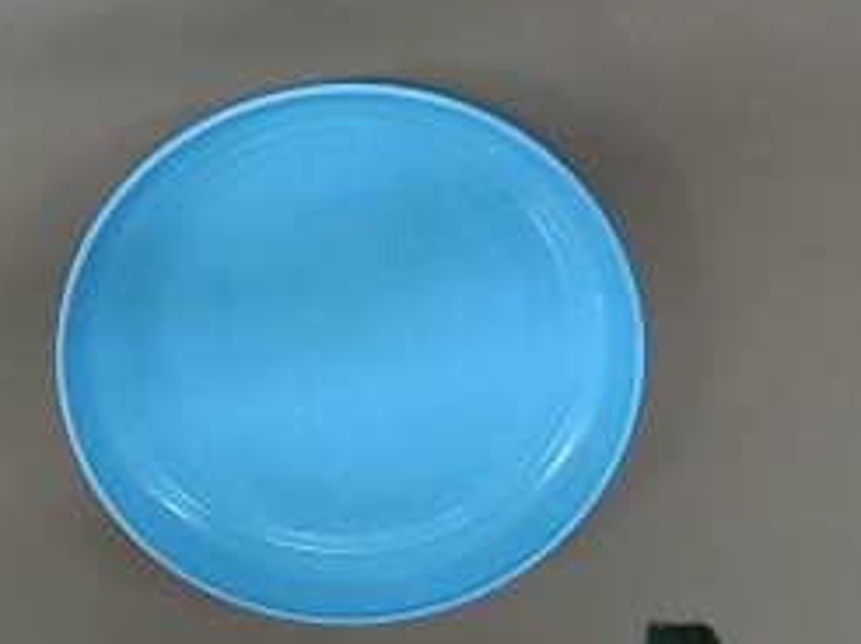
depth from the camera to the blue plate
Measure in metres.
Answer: 0.471 metres
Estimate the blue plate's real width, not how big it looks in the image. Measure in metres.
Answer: 0.196 metres
